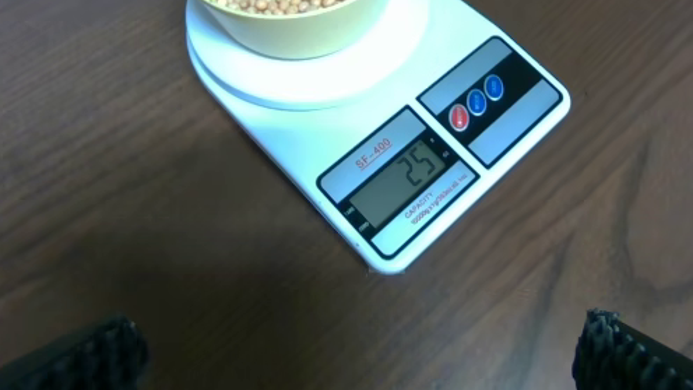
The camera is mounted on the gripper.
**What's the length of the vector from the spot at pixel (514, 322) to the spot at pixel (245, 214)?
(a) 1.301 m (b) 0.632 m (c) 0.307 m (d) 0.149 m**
(d)

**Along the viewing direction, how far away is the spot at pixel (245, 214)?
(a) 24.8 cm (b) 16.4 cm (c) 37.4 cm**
(a)

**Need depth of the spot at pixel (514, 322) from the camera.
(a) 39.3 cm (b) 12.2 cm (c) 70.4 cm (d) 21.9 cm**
(d)

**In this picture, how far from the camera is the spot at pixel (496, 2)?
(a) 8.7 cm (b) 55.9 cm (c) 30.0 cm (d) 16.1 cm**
(c)

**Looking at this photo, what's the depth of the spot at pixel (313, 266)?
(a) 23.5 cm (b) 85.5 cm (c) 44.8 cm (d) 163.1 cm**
(a)

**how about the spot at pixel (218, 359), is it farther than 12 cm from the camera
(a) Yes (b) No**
(a)

